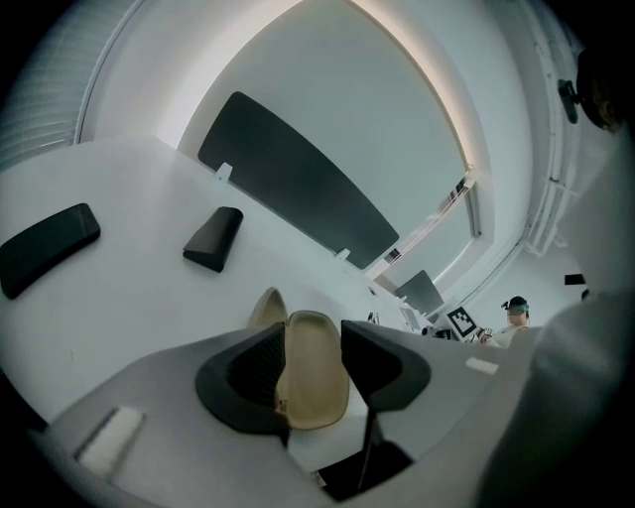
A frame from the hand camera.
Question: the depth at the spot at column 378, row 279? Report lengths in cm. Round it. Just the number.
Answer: 114

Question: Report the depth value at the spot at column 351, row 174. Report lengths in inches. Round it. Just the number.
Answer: 25

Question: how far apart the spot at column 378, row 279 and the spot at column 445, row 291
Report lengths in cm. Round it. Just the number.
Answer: 82

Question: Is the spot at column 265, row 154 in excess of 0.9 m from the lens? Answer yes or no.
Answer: no

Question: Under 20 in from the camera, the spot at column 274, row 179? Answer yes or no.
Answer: yes

